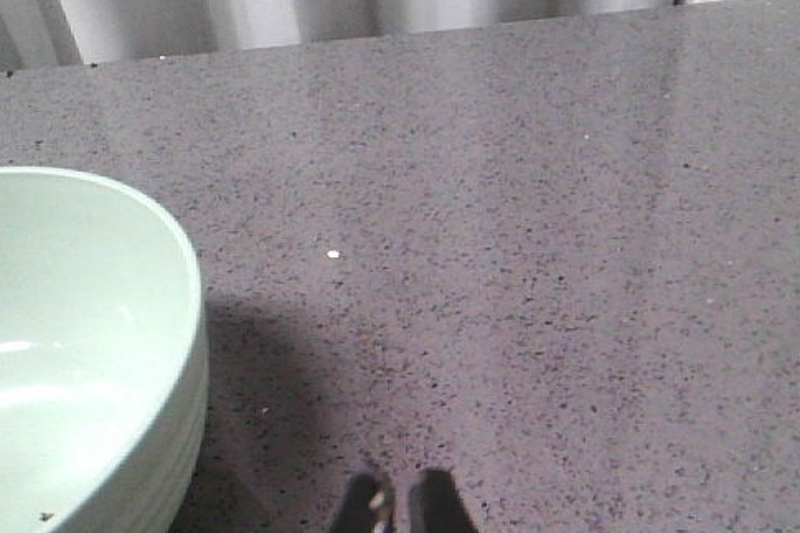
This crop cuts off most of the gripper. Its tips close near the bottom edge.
Distance from the fingertips to the bowl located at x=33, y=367: 26 cm.
